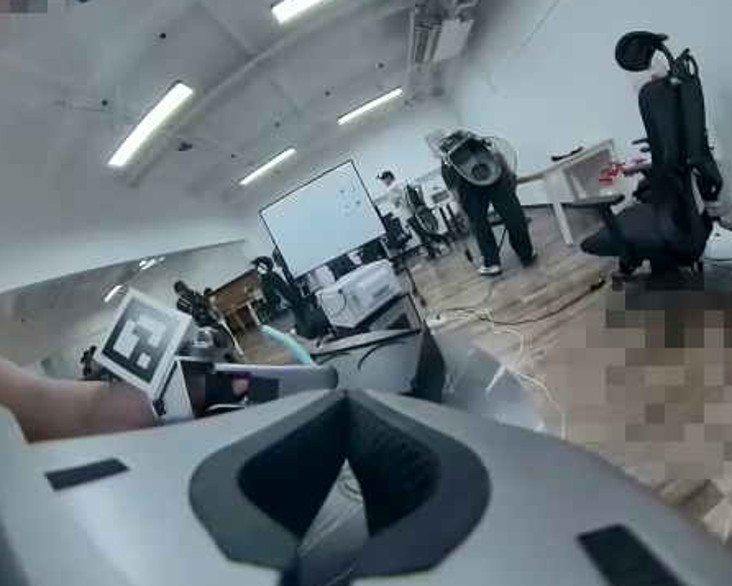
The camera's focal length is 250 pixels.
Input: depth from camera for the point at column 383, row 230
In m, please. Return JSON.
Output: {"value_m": 2.658}
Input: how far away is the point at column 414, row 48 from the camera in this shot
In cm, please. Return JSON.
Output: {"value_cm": 261.3}
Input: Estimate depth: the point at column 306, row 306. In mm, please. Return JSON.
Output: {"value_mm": 2138}
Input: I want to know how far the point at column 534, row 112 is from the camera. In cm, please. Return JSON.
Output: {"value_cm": 252.4}
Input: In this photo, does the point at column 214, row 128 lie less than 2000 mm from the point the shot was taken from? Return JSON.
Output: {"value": false}
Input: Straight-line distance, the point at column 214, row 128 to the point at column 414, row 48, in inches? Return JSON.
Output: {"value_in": 130.8}
